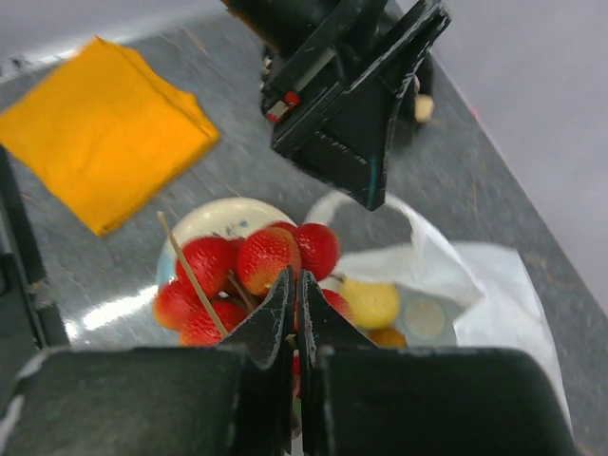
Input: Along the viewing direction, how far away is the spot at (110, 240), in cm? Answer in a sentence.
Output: In camera coordinates, the spot at (110, 240) has a depth of 50.9 cm.
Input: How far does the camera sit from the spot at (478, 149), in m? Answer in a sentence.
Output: The estimated depth of the spot at (478, 149) from the camera is 0.622 m.
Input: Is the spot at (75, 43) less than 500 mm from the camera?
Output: Nope
